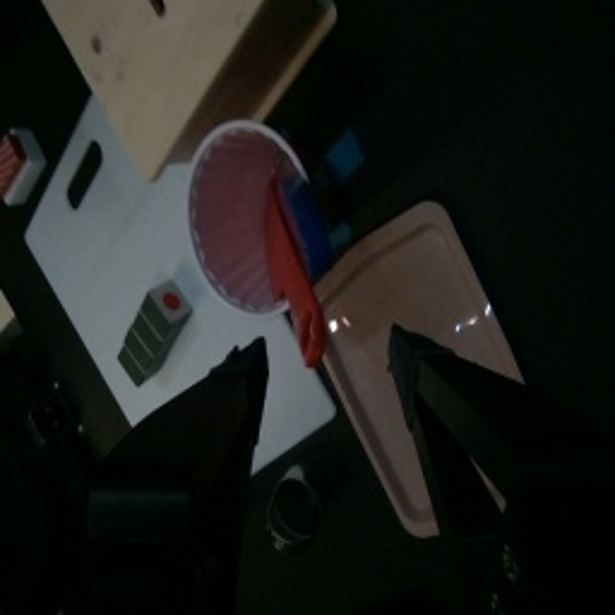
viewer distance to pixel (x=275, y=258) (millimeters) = 283
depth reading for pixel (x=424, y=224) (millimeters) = 307
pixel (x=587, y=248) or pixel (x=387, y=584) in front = pixel (x=587, y=248)
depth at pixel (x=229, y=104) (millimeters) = 278
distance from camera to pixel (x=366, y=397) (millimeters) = 362
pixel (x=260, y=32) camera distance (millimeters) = 240
